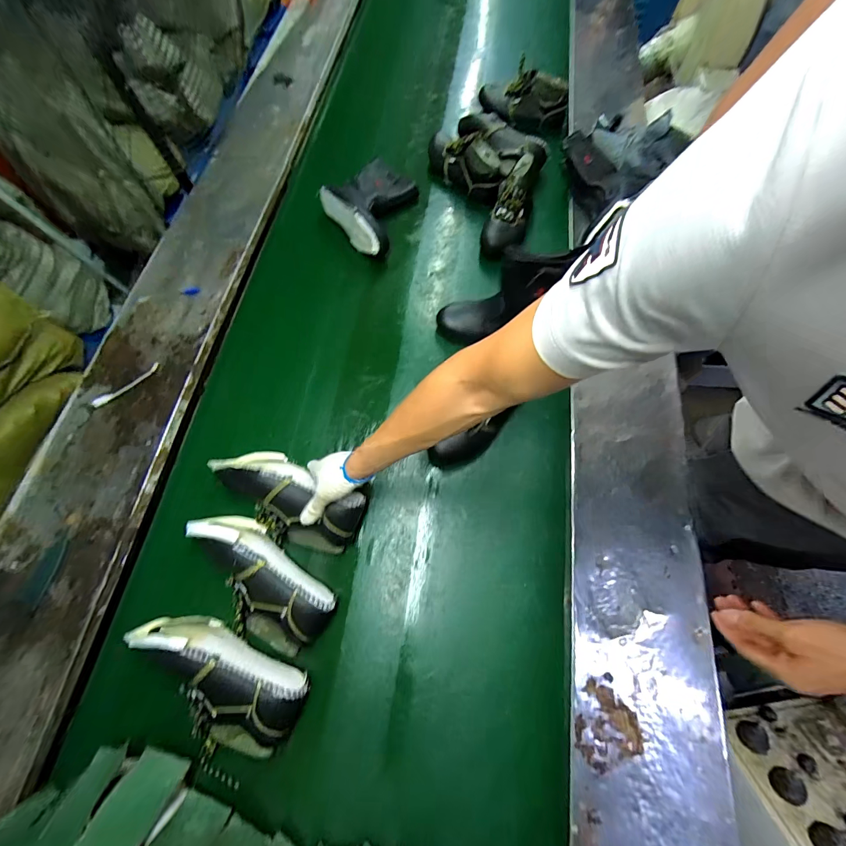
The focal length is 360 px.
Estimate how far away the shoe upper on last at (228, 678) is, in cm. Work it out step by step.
Edges: (124, 634), (290, 735)
Actual span ≈ 30.2 cm
Apparent span = √((290 - 124)² + (735 - 634)²) = 194 px
Distance from the camera = focal length × actual span / apparent span = 360 × 30.2 / 194 = 56.0 cm
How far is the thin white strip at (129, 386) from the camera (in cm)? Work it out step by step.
Edges: (90, 407), (159, 366)
Actual span ≈ 16.7 cm
Apparent span = √((159 - 90)² + (407 - 366)²) = 80 px
Distance from the camera = focal length × actual span / apparent span = 360 × 16.7 / 80 = 75.2 cm
